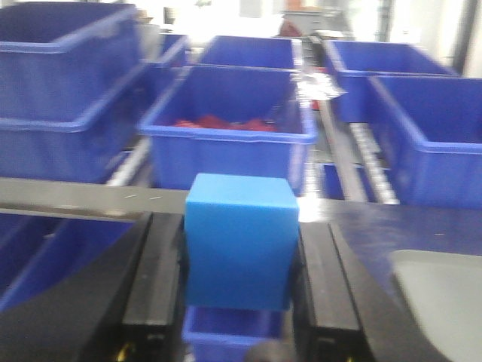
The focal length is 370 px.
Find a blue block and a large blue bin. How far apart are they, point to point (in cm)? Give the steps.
Blue block: pixel (242, 218), depth ≈ 10.9 cm
Large blue bin: pixel (65, 52), depth ≈ 69.6 cm
Offset in the image plane ≈ 38.1 cm
Depth offset = 69.6 - 10.9 = 58.7 cm
Total distance = sqrt(offset in the image plane^2 + depth offset^2) = sqrt(38.1^2 + 58.7^2) = 70.0 cm
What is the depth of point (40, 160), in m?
0.797
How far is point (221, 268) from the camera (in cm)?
11.6
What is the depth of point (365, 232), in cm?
66.4
